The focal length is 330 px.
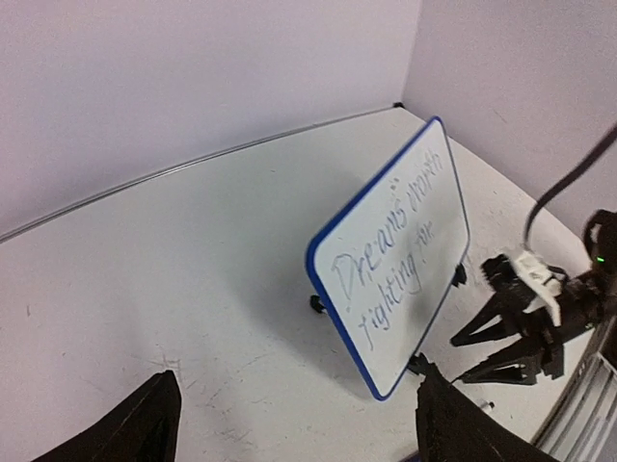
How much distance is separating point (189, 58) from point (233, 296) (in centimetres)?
41.2

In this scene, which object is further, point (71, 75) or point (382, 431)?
point (71, 75)

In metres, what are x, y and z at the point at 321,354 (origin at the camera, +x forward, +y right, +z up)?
(0.367, 0.025, -0.154)

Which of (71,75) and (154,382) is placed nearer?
(154,382)

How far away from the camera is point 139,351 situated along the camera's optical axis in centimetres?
35.0

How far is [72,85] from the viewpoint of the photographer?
41.4 cm

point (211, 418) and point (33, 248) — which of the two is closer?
point (211, 418)

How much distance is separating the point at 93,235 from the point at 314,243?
432mm

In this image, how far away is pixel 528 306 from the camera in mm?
221

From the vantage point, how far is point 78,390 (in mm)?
301

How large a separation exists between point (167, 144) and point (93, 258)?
26.6 cm

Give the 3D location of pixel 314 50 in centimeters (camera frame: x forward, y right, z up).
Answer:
(63.0, 3.0, 37.0)

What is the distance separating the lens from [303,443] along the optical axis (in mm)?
294

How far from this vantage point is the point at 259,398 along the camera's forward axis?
1.068 ft

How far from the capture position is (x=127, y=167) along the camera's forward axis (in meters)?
0.573

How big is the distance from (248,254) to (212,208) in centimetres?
12.0

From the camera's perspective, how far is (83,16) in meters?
0.354
